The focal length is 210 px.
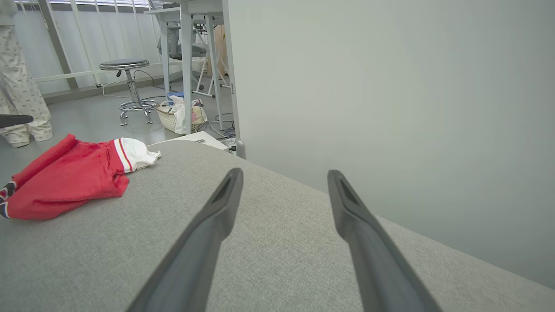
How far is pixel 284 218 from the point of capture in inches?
12.41

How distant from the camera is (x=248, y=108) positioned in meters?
0.735

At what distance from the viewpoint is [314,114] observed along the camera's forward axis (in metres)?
0.566

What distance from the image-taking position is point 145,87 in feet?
9.072

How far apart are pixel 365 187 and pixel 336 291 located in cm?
37.2

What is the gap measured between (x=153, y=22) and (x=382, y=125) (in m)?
3.232

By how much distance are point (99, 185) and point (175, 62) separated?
9.736ft

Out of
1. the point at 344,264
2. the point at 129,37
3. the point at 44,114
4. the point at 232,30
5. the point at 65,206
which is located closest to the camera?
the point at 344,264

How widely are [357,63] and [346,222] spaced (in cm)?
45.0

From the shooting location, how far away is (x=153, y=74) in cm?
283.3

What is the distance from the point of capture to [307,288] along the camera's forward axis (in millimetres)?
224

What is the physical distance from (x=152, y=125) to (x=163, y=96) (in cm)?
87.6

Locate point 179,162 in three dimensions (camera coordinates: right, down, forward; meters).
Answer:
(-0.212, 0.017, 0.459)

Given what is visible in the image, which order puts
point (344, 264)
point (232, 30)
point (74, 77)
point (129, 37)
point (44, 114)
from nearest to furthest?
point (344, 264) → point (232, 30) → point (44, 114) → point (74, 77) → point (129, 37)

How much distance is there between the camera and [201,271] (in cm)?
6.4

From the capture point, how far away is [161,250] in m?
0.262

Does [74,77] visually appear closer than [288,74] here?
No

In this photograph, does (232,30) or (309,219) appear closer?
(309,219)

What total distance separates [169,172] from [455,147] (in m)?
0.553

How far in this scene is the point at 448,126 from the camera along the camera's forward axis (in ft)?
1.270

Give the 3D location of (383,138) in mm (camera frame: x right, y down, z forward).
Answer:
(238, -38, 473)

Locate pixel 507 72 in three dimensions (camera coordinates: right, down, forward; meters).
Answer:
(0.356, -0.127, 0.309)

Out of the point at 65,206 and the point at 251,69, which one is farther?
the point at 251,69
